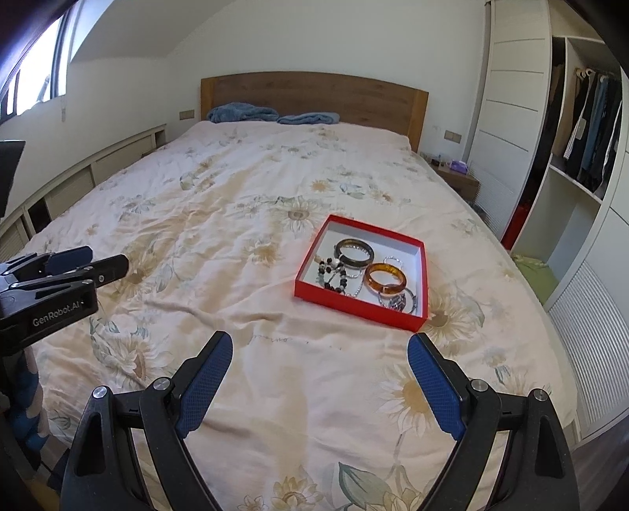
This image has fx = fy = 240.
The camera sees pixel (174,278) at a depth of 0.377 m.
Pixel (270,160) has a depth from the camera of 0.879 m.
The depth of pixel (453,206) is 0.716 m.
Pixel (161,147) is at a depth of 1.182 m.
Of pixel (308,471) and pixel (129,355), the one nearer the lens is pixel (308,471).
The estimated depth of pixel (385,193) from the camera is 0.721 m.
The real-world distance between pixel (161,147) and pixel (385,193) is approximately 1.420 m.
